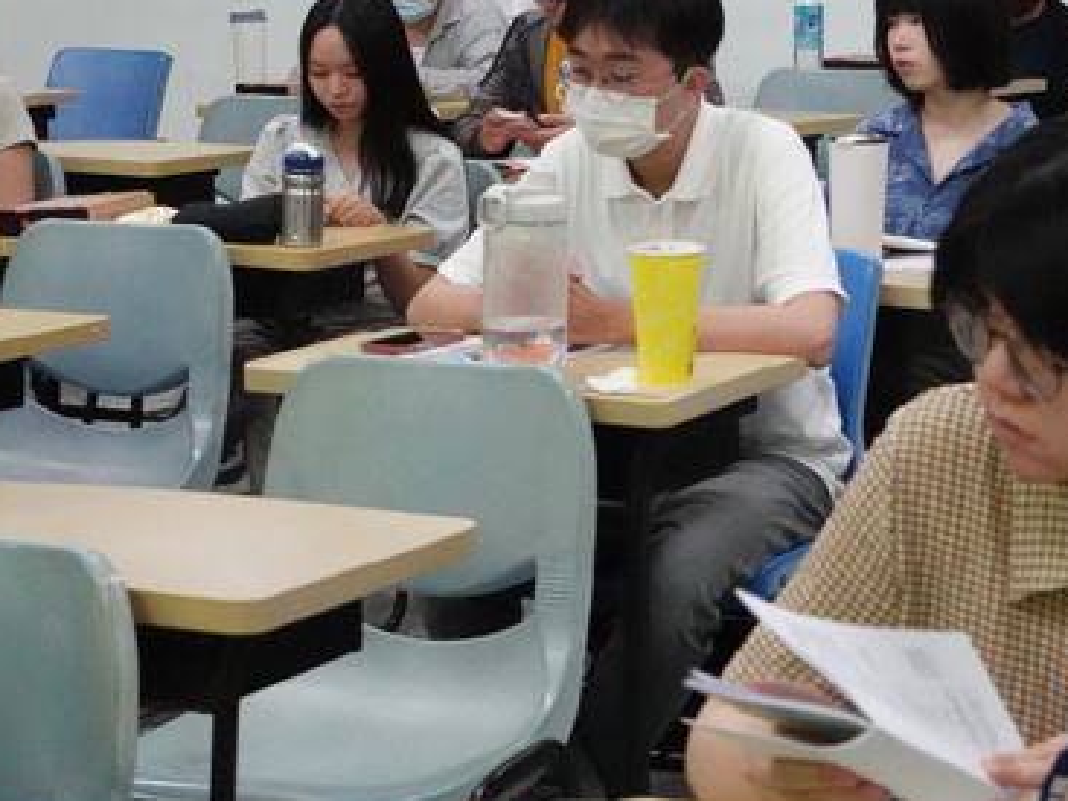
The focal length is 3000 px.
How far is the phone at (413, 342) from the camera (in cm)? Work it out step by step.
Edge pixels: (359, 346), (465, 337)
Real size across the line of sight ≈ 12.5 cm
Size in the image = sqrt((465 - 359)^2 + (346 - 337)^2) = 106 px
Distance from the camera = focal length * real size / size in the image = 3000 * 12.5 / 106 = 353.8 cm
